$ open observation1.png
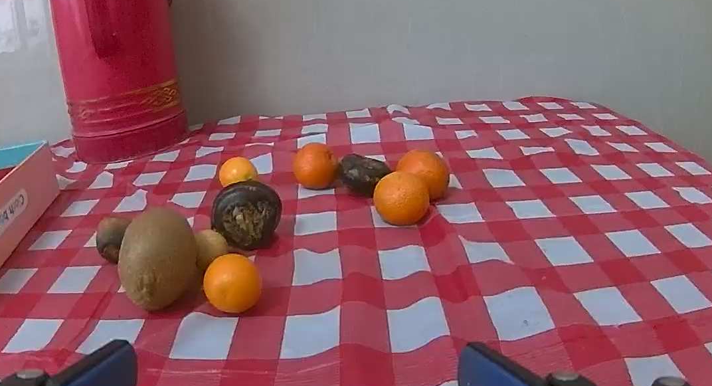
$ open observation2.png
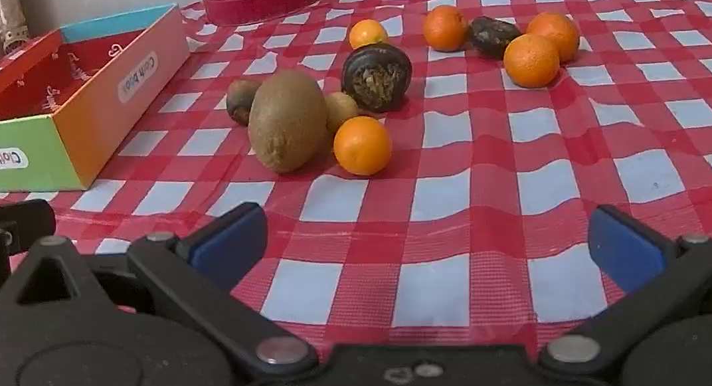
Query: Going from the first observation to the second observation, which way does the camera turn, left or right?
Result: left
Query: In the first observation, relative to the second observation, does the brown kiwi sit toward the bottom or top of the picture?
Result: bottom
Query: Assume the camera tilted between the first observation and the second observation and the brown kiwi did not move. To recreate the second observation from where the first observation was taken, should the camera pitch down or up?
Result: down
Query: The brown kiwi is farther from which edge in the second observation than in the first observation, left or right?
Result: left
